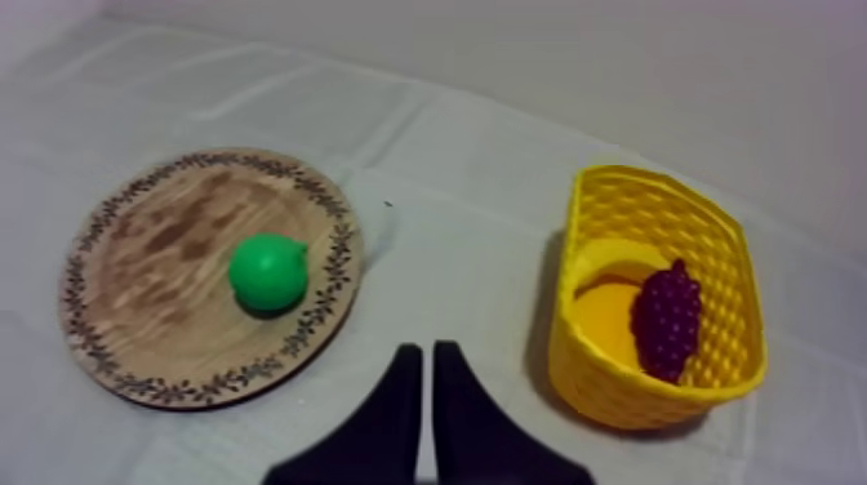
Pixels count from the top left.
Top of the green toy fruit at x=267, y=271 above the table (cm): 6
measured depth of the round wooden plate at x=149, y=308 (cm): 38
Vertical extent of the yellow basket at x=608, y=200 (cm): 10
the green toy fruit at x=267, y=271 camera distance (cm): 37
